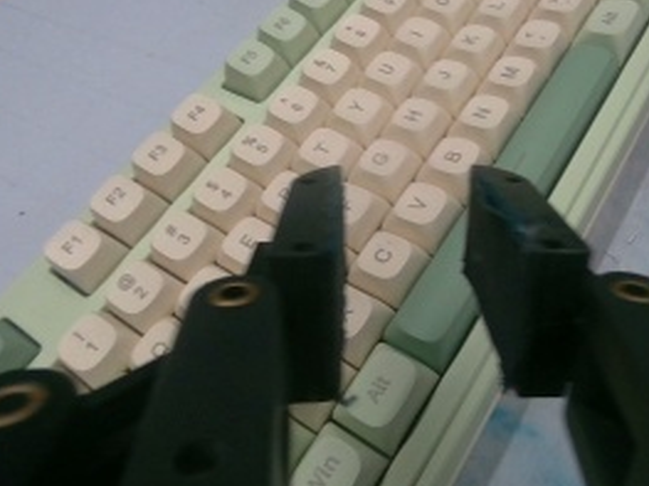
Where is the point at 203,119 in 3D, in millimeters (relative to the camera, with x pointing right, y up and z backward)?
(-39, 41, -182)

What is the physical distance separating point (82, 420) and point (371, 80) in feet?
0.468

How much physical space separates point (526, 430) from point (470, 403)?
2.4 centimetres

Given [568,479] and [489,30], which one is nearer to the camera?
[568,479]

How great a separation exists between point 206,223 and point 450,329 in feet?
0.258

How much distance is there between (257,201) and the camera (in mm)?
169

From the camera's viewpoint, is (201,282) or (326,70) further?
(326,70)

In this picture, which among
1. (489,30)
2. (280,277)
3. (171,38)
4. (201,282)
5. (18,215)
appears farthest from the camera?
(171,38)

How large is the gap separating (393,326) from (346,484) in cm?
3.8

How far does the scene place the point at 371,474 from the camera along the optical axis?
12.1cm

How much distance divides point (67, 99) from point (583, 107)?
240mm

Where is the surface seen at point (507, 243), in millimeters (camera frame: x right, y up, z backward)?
(29, 0, -84)

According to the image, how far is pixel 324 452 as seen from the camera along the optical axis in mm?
122

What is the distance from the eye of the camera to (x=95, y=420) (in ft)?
0.226

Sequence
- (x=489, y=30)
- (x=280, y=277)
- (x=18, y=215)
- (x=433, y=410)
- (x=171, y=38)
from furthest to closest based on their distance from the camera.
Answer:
(x=171, y=38), (x=18, y=215), (x=489, y=30), (x=433, y=410), (x=280, y=277)

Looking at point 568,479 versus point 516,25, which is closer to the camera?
point 568,479

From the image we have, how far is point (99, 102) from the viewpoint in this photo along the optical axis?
269mm

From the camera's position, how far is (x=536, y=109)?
15.8cm

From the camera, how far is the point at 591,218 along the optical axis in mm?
154

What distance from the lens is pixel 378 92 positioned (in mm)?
178

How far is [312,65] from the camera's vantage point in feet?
0.606

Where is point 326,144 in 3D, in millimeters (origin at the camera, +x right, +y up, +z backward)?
(1, 31, -169)
